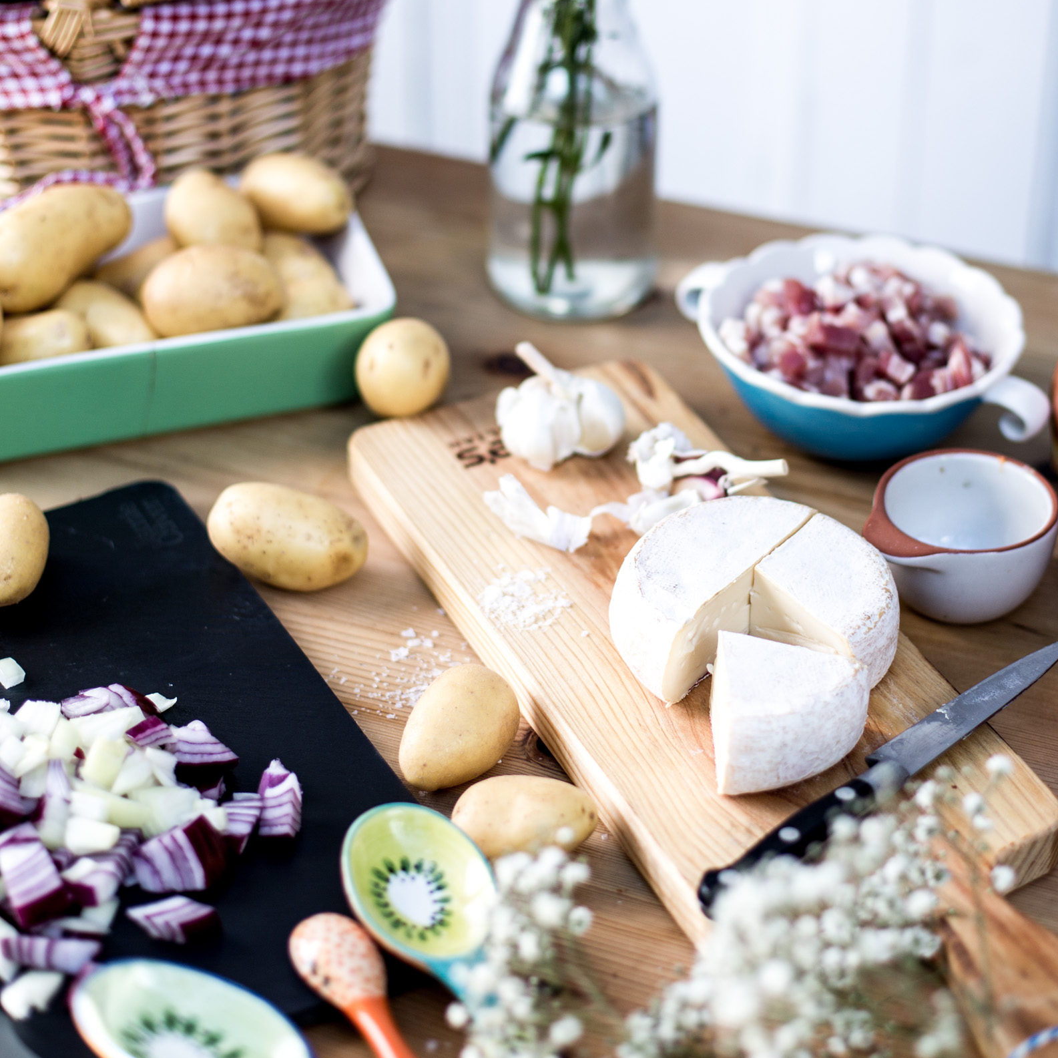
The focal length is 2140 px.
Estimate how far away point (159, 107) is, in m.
0.99
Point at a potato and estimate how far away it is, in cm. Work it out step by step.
Location: (286, 536)
Endpoints: (209, 513), (363, 560)
Size in pixels = sqrt((363 - 209)**2 + (560 - 513)**2) = 161 px
Real size ~ 6.3 cm
Distance = focal length * real size / size in pixels = 2140 * 6.3 / 161 = 83.7 cm
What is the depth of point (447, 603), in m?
0.86
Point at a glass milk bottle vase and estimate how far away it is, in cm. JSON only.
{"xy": [574, 141], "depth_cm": 97.4}
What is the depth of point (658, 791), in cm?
74.1
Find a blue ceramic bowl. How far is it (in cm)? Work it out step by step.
Location: (869, 418)
Endpoints: (679, 306), (1045, 396)
Size in pixels = sqrt((1045 - 679)**2 + (396 - 306)**2) = 377 px
Real size ~ 16.1 cm
Distance = focal length * real size / size in pixels = 2140 * 16.1 / 377 = 91.4 cm
